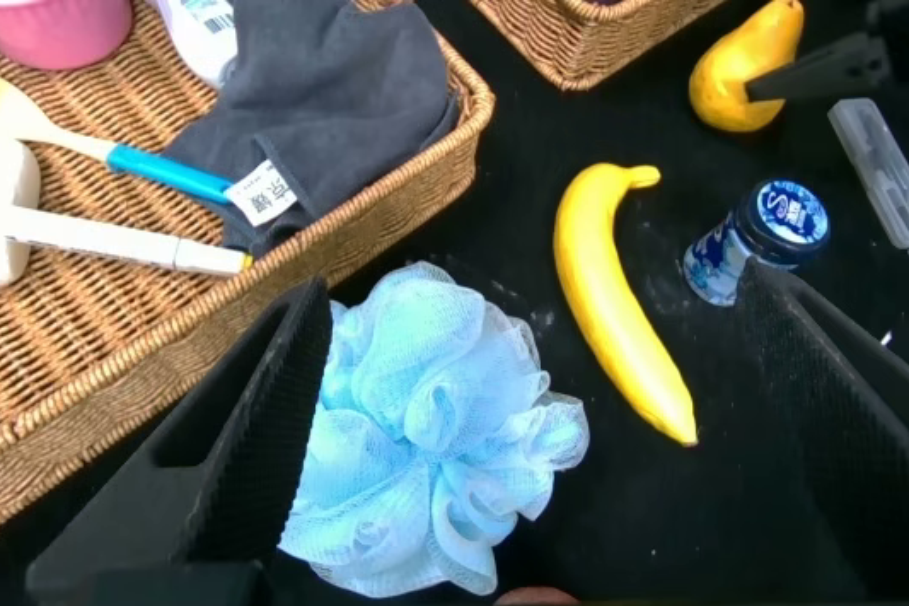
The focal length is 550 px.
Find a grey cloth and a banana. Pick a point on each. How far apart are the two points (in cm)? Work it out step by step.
Grey cloth: pixel (335, 103), depth ~ 31.1 cm
Banana: pixel (633, 359), depth ~ 30.8 cm
Gap across the image ~ 22.1 cm
Depth gap = 31.1 - 30.8 = 0.3 cm
Total distance = sqrt(gap across the image**2 + depth gap**2) = sqrt(22.1**2 + 0.3**2) = 22.1 cm
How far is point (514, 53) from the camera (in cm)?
41.1
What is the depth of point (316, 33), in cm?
29.1
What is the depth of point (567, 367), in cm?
32.8
